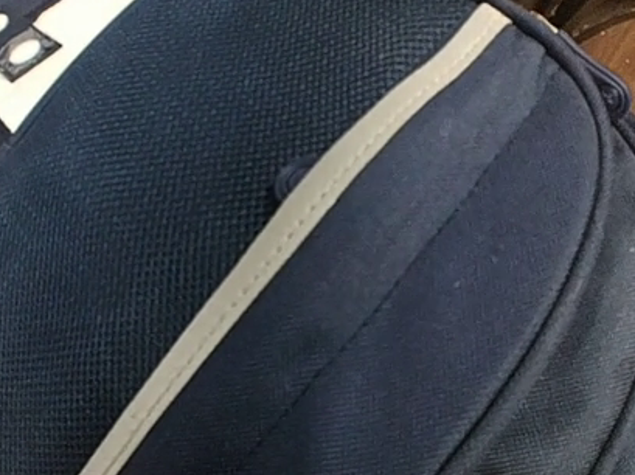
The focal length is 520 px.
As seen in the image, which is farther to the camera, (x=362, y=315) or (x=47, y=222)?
(x=47, y=222)

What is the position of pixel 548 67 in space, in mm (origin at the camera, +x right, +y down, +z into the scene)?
(59, -44, 120)

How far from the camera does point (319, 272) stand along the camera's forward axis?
0.347 ft

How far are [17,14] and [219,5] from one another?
11.7 cm

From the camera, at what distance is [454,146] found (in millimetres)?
112

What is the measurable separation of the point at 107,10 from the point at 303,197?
0.455ft

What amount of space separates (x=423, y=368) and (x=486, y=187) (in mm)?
43

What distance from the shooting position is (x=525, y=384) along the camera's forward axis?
8.9cm

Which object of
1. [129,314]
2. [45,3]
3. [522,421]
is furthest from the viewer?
[45,3]

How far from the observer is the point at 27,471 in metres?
0.104

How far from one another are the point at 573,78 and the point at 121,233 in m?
0.119

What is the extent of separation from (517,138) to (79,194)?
4.33 inches

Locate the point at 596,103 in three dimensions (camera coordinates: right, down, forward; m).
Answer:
(0.068, -0.033, 0.113)

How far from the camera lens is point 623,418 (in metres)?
0.099

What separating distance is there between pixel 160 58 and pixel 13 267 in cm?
7.2

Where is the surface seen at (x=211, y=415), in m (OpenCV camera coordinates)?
(-0.021, 0.035, 0.098)

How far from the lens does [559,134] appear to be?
0.112m

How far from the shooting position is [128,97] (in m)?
0.137

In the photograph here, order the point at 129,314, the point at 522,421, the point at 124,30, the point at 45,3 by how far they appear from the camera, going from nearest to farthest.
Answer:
1. the point at 522,421
2. the point at 129,314
3. the point at 124,30
4. the point at 45,3

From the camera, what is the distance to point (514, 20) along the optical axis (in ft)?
0.410

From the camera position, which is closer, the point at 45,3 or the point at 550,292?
the point at 550,292

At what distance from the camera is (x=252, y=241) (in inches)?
4.45
